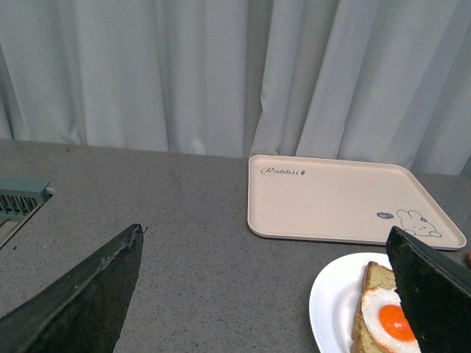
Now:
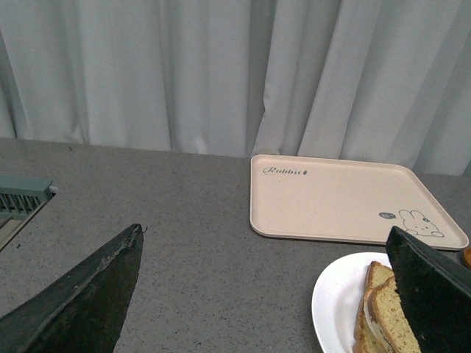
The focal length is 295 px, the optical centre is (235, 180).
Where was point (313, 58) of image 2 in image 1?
[311, 58]
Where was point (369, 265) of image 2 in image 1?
[366, 266]
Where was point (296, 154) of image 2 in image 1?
[294, 154]
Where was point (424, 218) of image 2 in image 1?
[421, 218]
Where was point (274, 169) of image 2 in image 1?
[271, 169]
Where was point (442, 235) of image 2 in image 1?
[440, 235]
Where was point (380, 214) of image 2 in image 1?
[377, 214]
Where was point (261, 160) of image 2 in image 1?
[259, 160]
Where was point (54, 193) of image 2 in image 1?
[51, 195]
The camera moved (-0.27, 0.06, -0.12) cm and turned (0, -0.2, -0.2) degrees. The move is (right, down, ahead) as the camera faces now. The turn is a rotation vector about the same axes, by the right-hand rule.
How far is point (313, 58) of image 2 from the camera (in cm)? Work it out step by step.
Match in image 1: (311, 58)
Lens distortion: small
With the camera's turn undone = (311, 58) rotated by (0, 0.2, 0.2) degrees = (313, 58)
Parallax in x = 313 - 313 = 0 px, too small to triangulate
Depth: about 58.6 cm
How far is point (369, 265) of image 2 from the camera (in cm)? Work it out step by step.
Match in image 1: (366, 266)
Lens distortion: small
With the camera's turn undone = (366, 266) rotated by (0, 0.2, 0.2) degrees = (367, 267)
Parallax in x = 367 - 369 = -2 px, too small to triangulate
Depth: about 41.6 cm
